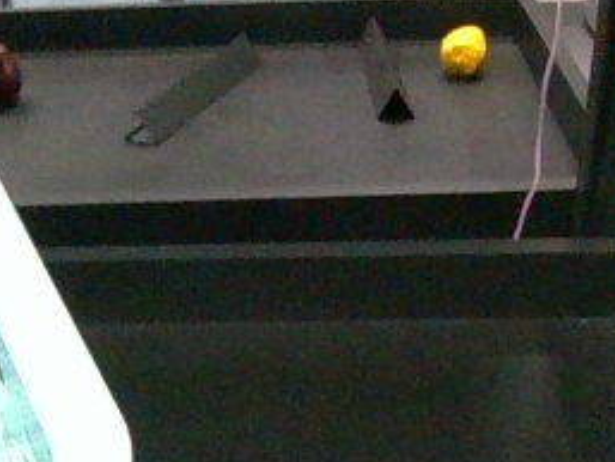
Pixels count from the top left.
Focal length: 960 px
From the viewpoint of this photo, the spot at pixel column 597, row 262 is 84 cm away.
The difference in camera distance, the yellow fruit at column 465, row 49 minus the spot at pixel column 597, row 252, is 59 cm.
Measured point to point, the spot at pixel column 551, row 254 and the yellow fruit at column 465, row 49 are 65 cm apart.
Relative to the camera, the spot at pixel column 410, row 123 sits at a depth of 128 cm.
The distance between the lens and the spot at pixel column 542, row 269 is 85 cm.
The camera is separated from the spot at pixel column 580, row 448 by 71 cm.
The spot at pixel column 479, row 1 appears at a camera distance of 160 cm.
Seen from the camera, the spot at pixel column 551, row 254 lies at a depth of 84 cm.
